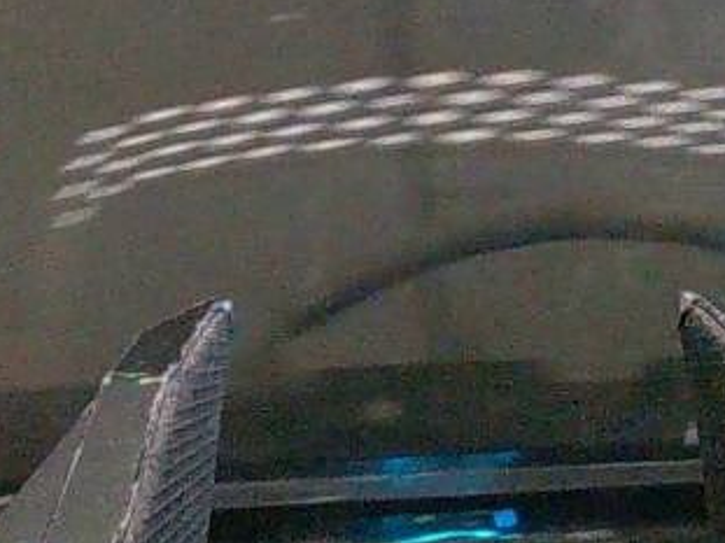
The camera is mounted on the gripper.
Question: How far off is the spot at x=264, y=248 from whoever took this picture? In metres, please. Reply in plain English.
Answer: Approximately 0.323 meters.

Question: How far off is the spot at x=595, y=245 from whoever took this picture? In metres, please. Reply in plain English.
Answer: Approximately 0.335 meters.

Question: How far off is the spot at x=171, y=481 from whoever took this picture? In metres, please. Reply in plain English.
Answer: Approximately 0.084 meters.

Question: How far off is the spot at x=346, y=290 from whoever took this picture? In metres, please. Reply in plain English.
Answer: Approximately 0.331 meters.

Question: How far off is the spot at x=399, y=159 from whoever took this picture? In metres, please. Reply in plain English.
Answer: Approximately 0.317 meters.

